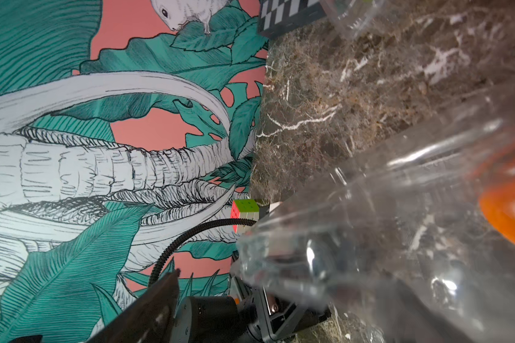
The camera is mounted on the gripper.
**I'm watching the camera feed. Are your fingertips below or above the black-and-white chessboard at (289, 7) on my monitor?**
The fingertips appear below the black-and-white chessboard at (289, 7) in the picture.

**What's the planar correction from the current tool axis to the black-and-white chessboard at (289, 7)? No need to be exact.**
The gripper should go 2 centimetres to the right and 16 centimetres up.

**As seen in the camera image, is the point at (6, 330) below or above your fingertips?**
The point at (6, 330) appears below the fingertips in the camera image.

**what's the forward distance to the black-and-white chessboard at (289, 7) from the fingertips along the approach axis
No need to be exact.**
I'd say 36 centimetres.

